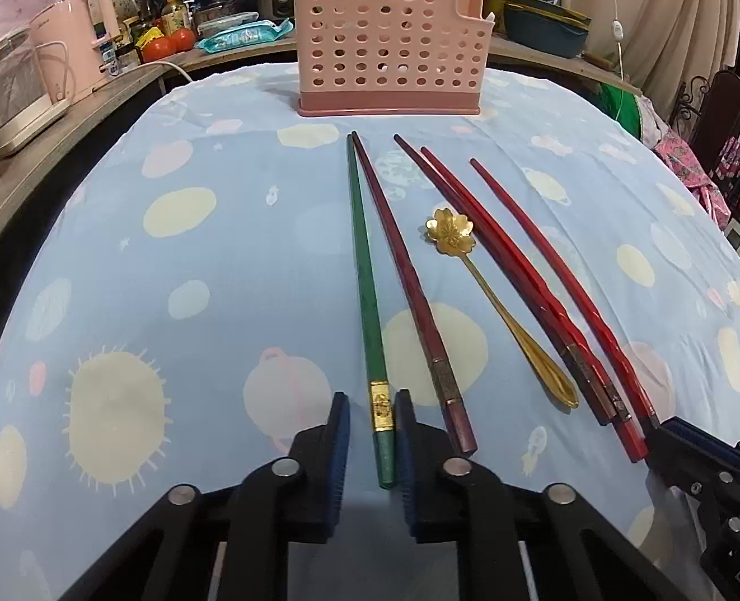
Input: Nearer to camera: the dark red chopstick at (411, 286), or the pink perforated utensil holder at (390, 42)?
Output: The dark red chopstick
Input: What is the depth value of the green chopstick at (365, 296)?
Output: Around 156 mm
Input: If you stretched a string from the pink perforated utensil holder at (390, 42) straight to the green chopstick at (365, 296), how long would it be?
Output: Around 240 mm
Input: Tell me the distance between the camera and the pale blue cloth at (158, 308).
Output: Around 150 mm
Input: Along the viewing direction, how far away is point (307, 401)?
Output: Around 126 mm
